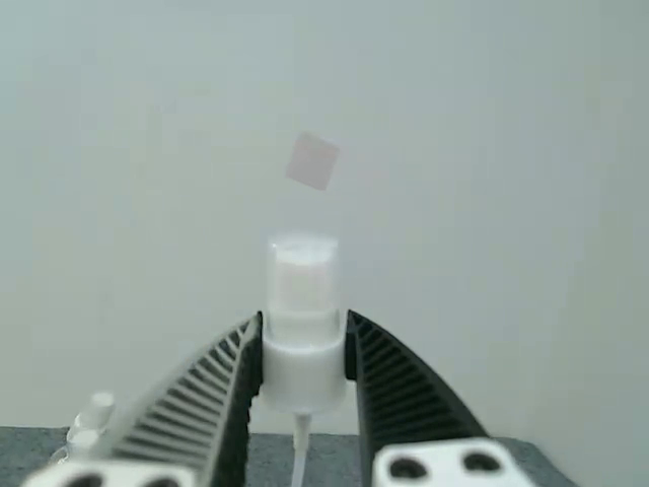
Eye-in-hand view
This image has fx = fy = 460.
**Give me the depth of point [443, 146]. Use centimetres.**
That's 60.7 centimetres.

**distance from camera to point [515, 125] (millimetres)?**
The camera is 625 millimetres from point [515, 125].

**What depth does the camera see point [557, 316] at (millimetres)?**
Depth: 774 millimetres.

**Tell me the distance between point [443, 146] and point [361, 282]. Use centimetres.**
Roughly 21.6 centimetres.

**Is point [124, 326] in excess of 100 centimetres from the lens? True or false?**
false

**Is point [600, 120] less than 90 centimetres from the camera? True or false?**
true

